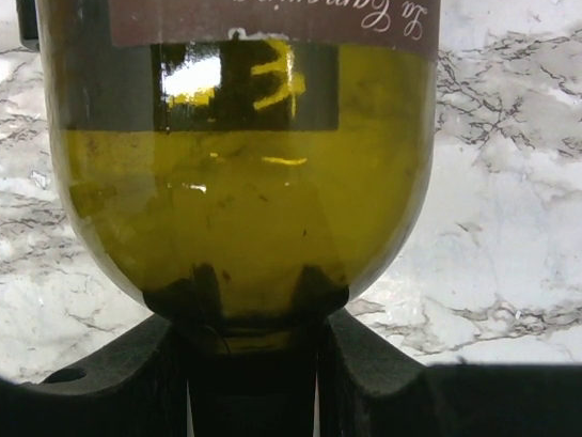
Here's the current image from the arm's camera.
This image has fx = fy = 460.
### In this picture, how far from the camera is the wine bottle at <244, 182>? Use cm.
8.0 cm or so.

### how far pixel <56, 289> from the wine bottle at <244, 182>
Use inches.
My estimate is 9.1 in.

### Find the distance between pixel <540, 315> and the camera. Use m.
That's 0.274 m.

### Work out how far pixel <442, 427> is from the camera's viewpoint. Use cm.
Pixel <442, 427> sits about 3.9 cm away.

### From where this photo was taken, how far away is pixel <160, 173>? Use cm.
Its depth is about 8.0 cm.

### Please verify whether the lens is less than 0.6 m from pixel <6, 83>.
yes

